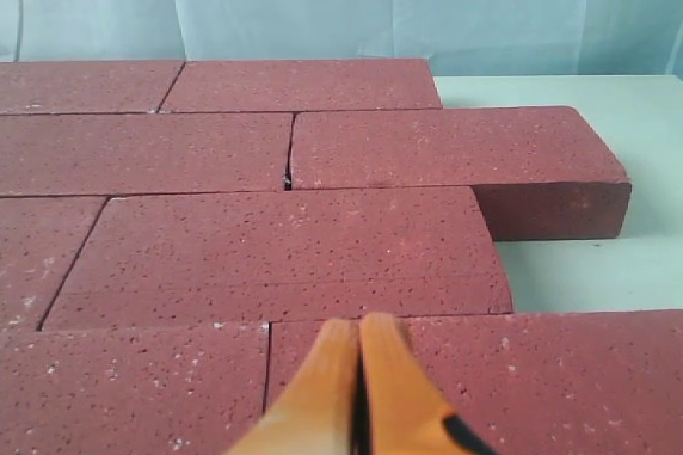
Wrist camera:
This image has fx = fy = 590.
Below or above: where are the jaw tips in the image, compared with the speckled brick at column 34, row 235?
The jaw tips appear below the speckled brick at column 34, row 235 in the image.
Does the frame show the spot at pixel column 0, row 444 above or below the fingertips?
The spot at pixel column 0, row 444 appears below the fingertips in the frame.
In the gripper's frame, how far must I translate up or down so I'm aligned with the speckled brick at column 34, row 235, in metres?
Shift 0.067 metres down.
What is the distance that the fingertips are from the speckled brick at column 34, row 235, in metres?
0.300 metres in a straight line.
